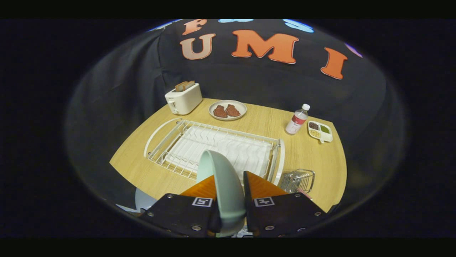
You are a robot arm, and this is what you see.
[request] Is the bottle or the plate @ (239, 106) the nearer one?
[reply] The bottle
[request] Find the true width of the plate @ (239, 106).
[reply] 203mm
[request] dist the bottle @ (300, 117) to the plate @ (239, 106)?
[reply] 333mm
